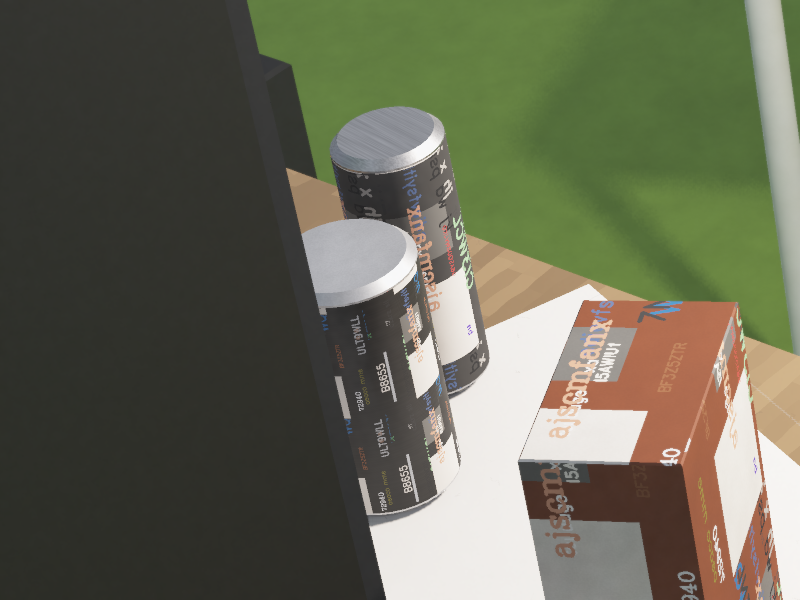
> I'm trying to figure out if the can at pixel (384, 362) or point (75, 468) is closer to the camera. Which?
point (75, 468)
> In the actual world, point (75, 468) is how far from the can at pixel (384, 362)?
0.31 m
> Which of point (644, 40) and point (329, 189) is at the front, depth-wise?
point (329, 189)
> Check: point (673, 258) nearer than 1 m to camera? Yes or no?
no
